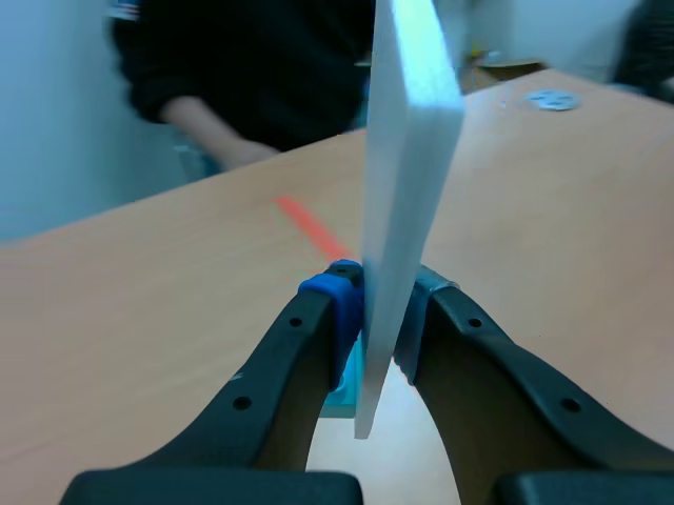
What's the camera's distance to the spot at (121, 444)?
~28.1 centimetres
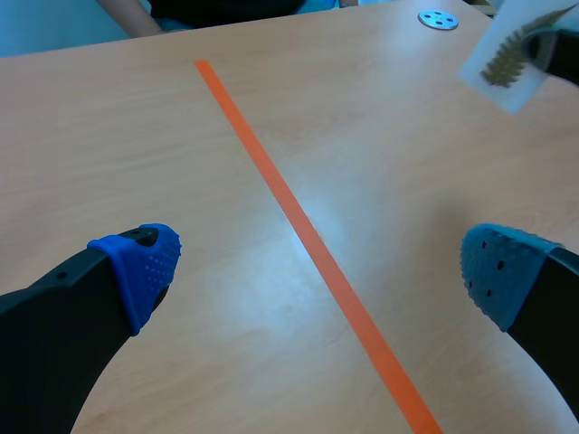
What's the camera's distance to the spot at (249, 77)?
~48.1 centimetres
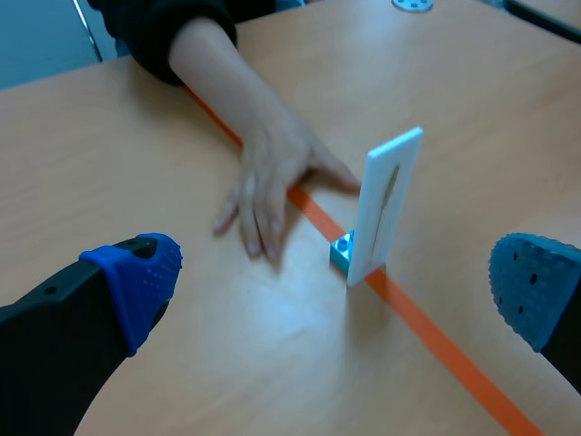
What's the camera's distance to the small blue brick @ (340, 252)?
~33.5 centimetres
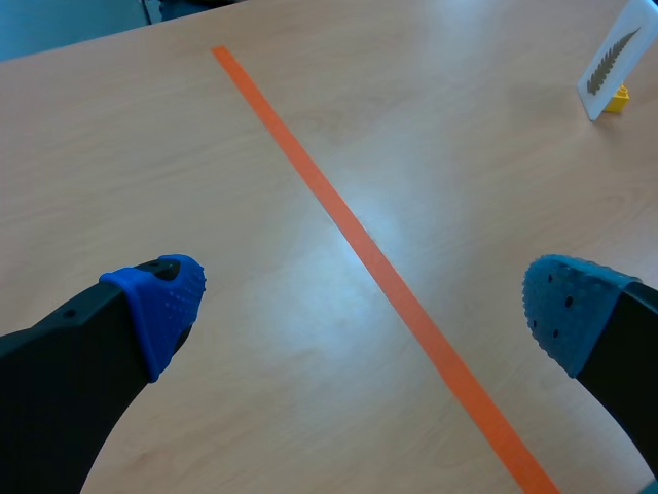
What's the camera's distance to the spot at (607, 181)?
~37.8 centimetres
